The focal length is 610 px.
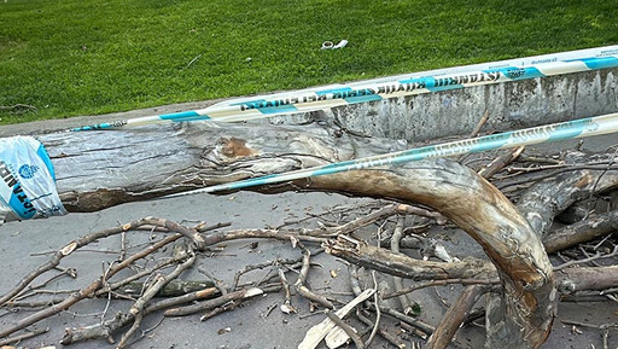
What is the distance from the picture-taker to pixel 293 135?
2.45 metres

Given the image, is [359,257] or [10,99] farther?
[10,99]

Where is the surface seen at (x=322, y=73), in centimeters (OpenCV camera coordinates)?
(18, -134, 818)

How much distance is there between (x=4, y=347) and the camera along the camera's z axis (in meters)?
3.38

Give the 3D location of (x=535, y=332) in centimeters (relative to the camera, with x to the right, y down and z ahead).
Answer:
(109, 76, 289)

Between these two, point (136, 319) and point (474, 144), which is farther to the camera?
point (136, 319)

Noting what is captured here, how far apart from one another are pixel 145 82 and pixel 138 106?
1.29 meters

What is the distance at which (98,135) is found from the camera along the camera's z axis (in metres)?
2.37

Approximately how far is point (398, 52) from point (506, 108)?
2.39 meters

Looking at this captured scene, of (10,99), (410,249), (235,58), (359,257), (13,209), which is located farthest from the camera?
(235,58)

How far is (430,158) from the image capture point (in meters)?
2.50

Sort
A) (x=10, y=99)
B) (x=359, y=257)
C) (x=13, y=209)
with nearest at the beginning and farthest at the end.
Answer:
1. (x=13, y=209)
2. (x=359, y=257)
3. (x=10, y=99)

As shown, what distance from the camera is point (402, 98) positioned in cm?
659

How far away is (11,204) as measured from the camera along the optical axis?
2182 mm

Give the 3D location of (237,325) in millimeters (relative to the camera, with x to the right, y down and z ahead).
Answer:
(-423, 888, 3507)

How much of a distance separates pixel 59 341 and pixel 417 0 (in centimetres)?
955

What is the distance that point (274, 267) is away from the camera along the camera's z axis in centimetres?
400

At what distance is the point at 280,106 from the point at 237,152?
1.61 feet

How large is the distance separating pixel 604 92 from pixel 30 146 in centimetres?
651

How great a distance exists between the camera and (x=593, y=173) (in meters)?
3.92

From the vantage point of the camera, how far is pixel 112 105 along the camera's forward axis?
7310mm

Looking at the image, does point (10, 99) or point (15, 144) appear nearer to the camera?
point (15, 144)

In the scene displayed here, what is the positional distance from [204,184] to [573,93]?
18.9 ft
